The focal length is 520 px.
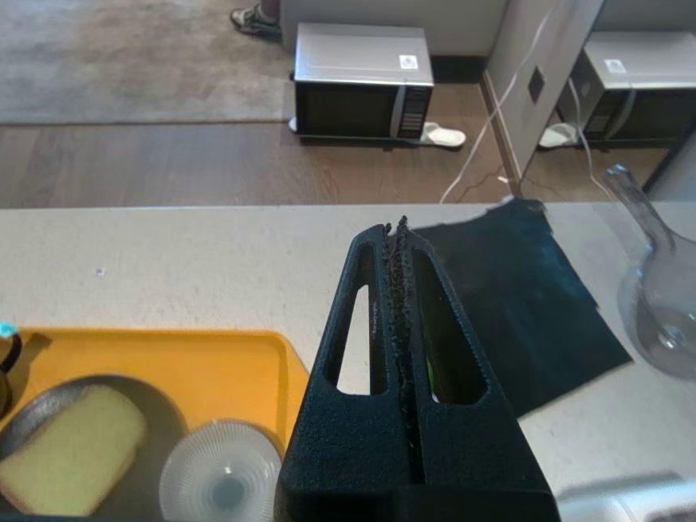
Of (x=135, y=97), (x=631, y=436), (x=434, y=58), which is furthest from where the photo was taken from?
(x=434, y=58)

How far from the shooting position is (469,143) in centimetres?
207.5

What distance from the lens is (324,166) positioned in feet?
6.275

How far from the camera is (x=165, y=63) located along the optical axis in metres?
2.135

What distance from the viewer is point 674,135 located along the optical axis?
209.6 cm

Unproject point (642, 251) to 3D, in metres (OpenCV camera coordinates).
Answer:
(0.414, -0.013, 0.721)

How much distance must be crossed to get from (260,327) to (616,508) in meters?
0.402

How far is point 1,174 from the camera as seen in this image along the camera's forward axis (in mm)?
1763

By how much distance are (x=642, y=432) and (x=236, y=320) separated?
48.7 centimetres

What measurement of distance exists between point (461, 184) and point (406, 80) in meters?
0.431

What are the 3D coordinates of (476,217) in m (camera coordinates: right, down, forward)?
(0.183, -0.061, 0.735)

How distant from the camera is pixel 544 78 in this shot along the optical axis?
1.695m

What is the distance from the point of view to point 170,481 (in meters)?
0.467

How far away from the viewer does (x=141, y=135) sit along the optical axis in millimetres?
1906

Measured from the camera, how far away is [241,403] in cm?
57.0

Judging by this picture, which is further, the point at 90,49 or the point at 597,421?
the point at 90,49

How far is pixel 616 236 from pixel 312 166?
1317mm

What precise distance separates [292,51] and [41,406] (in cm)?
182.6

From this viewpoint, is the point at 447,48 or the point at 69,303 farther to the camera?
the point at 447,48

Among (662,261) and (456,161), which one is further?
(456,161)

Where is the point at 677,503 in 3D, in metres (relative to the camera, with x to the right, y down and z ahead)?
(0.248, 0.183, 0.382)

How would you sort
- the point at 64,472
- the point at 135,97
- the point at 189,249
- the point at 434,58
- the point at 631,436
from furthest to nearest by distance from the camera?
the point at 434,58 → the point at 135,97 → the point at 189,249 → the point at 631,436 → the point at 64,472

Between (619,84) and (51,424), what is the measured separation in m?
2.078
